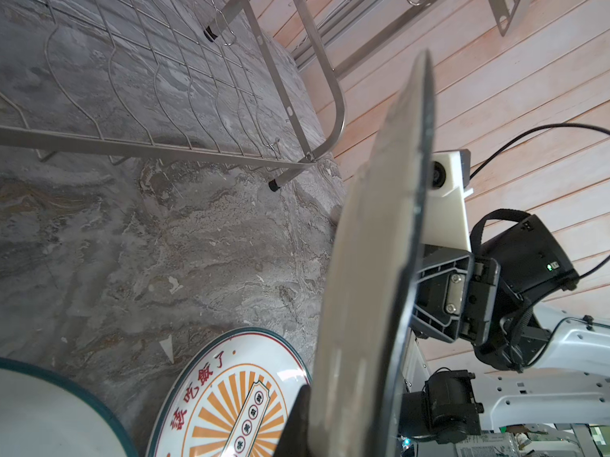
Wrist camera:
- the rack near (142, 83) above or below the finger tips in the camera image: above
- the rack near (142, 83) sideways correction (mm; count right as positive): -194
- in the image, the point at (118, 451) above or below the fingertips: below
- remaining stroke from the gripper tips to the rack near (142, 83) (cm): 24.1
